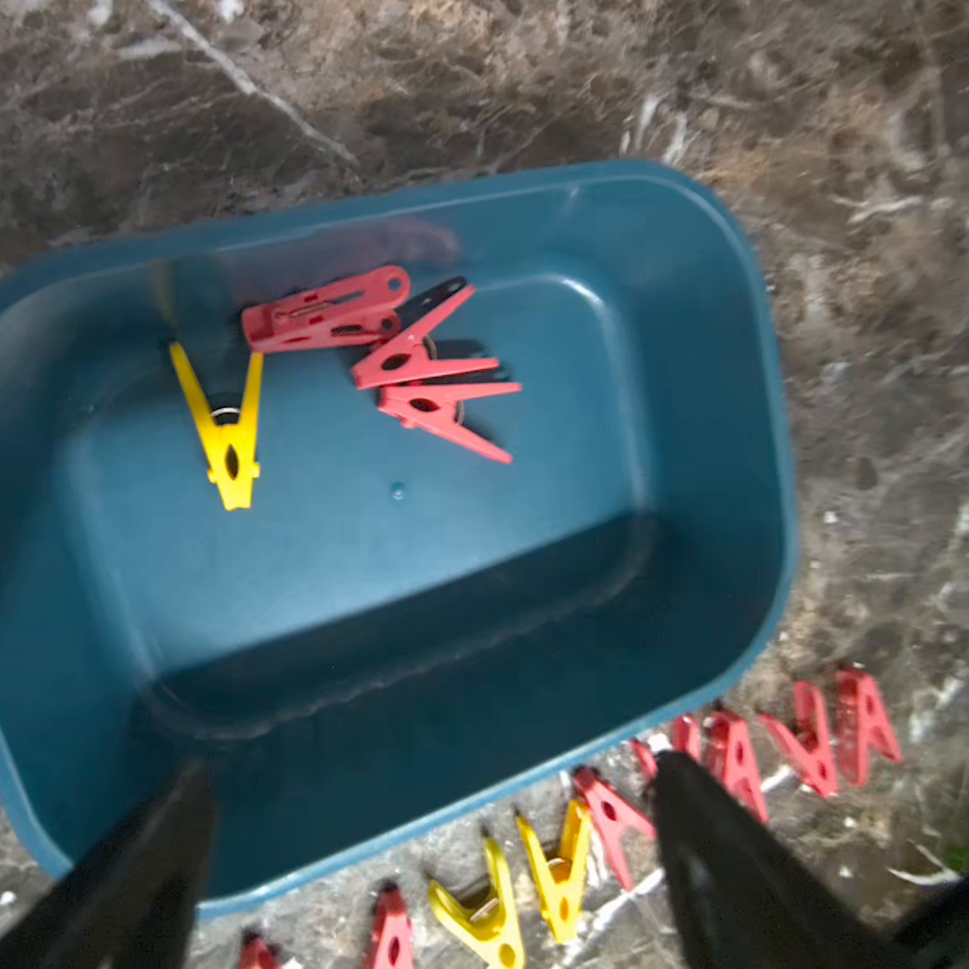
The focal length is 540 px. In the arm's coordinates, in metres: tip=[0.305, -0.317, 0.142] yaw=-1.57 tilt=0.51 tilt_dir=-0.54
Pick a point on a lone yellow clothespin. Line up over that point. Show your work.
Lone yellow clothespin: pixel (226, 437)
Spot straight below the gripper: (340, 598)
Error right in the picture ≈ -0.040 m
Error up in the picture ≈ 0.058 m
Picture right, in the arm's axes = (cos(yaw), sin(yaw)) = (cos(-1.57), sin(-1.57)) = (0.001, -1.000)
Picture up, in the arm's axes = (-sin(yaw), cos(yaw)) = (1.000, 0.001)
Move = error right × picture right + error up × picture up = -0.040 × (0.001, -1.000) + 0.058 × (1.000, 0.001) = (0.058, 0.040) m
Goal = tip + move = (0.305, -0.317) + (0.058, 0.040) = (0.363, -0.277) m
Distance to move = √(0.058² + 0.040²) = 0.070 m
Lined up to begin with (within 0.02 m)? 0.070 ≥ 0.02, so no
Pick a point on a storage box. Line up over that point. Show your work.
Storage box: pixel (703, 468)
Spot straight below the gripper: (340, 598)
Error right in the picture ≈ 0.137 m
Error up in the picture ≈ 0.047 m
Picture right, in the arm's axes = (cos(yaw), sin(yaw)) = (cos(-1.57), sin(-1.57)) = (0.001, -1.000)
Picture up, in the arm's axes = (-sin(yaw), cos(yaw)) = (1.000, 0.001)
Move = error right × picture right + error up × picture up = 0.137 × (0.001, -1.000) + 0.047 × (1.000, 0.001) = (0.047, -0.137) m
Goal = tip + move = (0.305, -0.317) + (0.047, -0.137) = (0.352, -0.454) m
Distance to move = √(0.047² + (-0.137)²) = 0.145 m
Lined up to begin with (within 0.02 m)? 0.145 ≥ 0.02, so no
